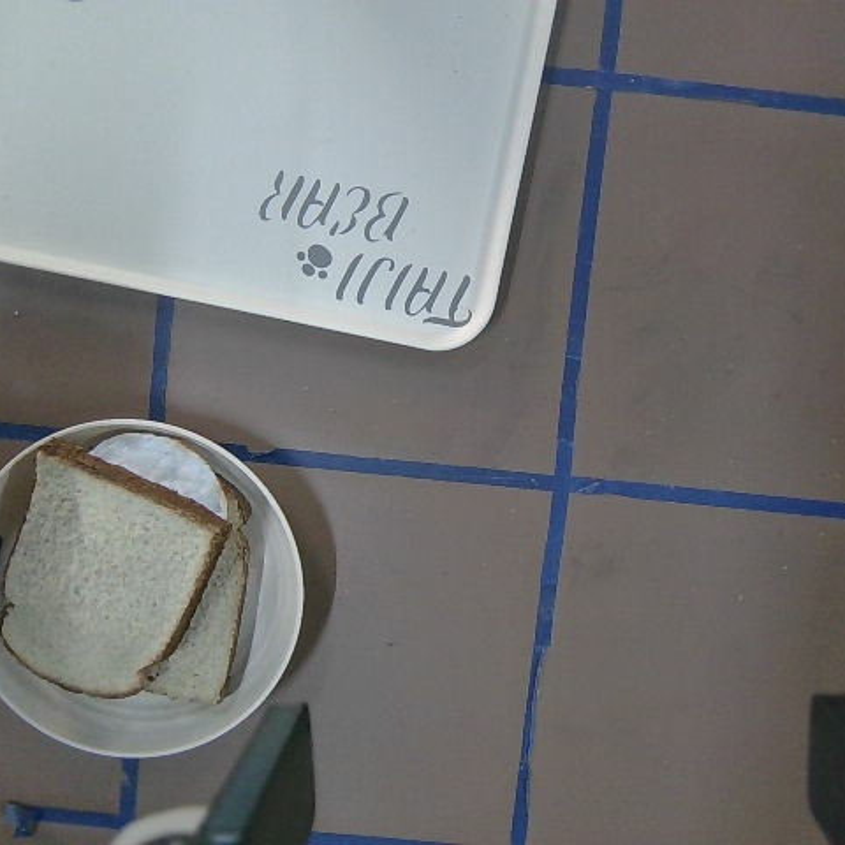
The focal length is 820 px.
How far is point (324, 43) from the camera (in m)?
0.470
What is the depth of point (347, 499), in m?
0.495
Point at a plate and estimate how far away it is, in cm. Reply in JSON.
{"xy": [141, 726], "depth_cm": 49.3}
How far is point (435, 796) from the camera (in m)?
0.510
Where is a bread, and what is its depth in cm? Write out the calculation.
Position in the image: (113, 558)
Endpoints: (17, 542), (189, 622)
Size in the image = sqrt((189 - 17)^2 + (622 - 542)^2) = 190 px
Physical size: about 10.5 cm
Depth = focal length * physical size / size in the image = 820 * 10.5 / 190 = 45.3 cm
